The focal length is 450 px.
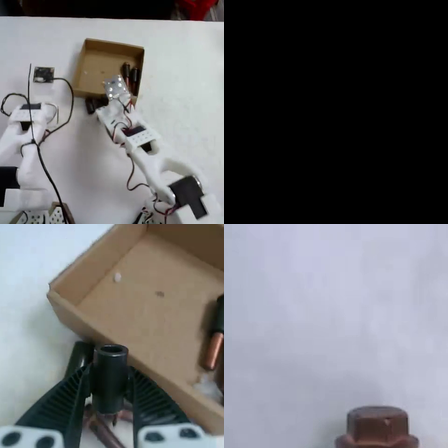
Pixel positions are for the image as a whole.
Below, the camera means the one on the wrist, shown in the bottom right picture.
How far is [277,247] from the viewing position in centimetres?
15.3

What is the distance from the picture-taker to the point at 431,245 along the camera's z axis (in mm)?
150

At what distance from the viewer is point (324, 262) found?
0.497ft

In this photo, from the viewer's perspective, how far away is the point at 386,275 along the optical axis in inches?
5.92

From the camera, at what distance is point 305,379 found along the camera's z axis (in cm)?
15.1

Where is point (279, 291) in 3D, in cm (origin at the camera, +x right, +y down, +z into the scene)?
(-1.8, -1.4, 15.2)

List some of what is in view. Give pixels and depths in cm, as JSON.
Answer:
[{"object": "bolt", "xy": [375, 436], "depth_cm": 12.0}, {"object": "table", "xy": [273, 264], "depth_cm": 15.3}]

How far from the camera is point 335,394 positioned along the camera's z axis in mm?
150

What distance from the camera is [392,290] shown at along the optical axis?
0.15m

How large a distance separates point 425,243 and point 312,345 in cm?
5.0

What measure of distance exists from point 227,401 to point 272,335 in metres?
0.03

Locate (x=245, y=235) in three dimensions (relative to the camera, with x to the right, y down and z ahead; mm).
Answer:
(-28, -31, 154)

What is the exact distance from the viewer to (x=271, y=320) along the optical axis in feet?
0.50

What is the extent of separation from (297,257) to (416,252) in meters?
0.04
